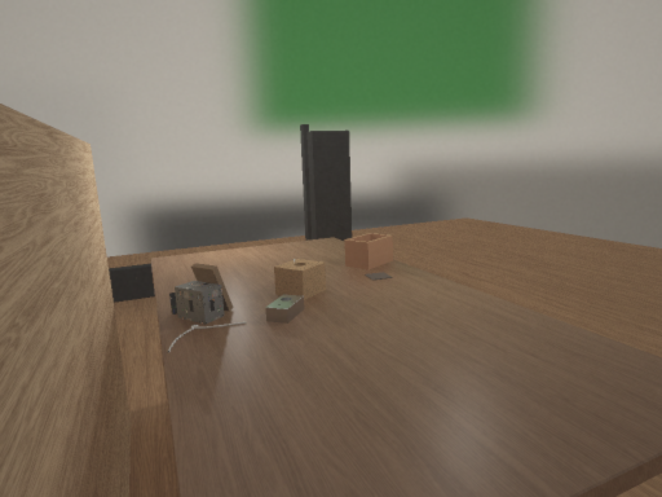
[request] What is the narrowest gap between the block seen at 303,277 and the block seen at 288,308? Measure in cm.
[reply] 6 centimetres
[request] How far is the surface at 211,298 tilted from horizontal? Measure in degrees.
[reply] 90 degrees
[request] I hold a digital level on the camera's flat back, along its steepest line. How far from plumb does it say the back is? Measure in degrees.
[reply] 12 degrees
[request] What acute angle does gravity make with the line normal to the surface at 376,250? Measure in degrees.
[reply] 90 degrees
